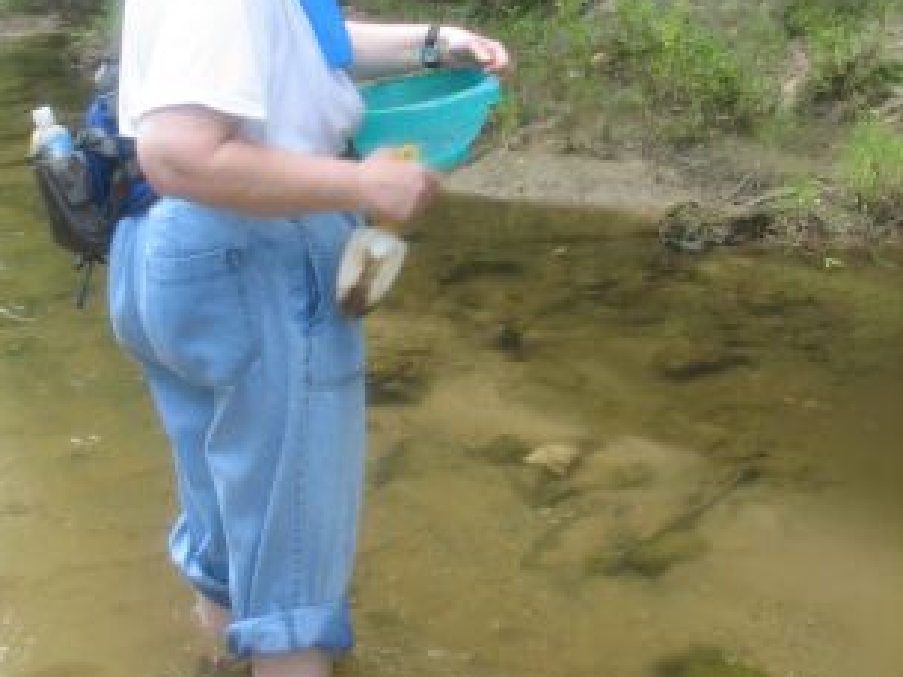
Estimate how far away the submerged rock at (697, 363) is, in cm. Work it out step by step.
Edges: (657, 375), (747, 355)
Physical size ~ 29.2 cm
Apparent size = sqrt((747 - 657)**2 + (375 - 355)**2) = 92 px
Focal length ~ 1420 px
Distance from the camera = focal length * physical size / apparent size = 1420 * 29.2 / 92 = 450.7 cm
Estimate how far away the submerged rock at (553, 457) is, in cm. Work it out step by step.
Edges: (522, 459), (581, 459)
Physical size ~ 16.2 cm
Apparent size = 581 - 522 = 59 px
Distance from the camera = focal length * physical size / apparent size = 1420 * 16.2 / 59 = 389.9 cm
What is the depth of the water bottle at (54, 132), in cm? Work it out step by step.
Edges: (48, 104), (48, 159)
Physical size ~ 9.3 cm
Apparent size = 159 - 104 = 55 px
Distance from the camera = focal length * physical size / apparent size = 1420 * 9.3 / 55 = 240.1 cm
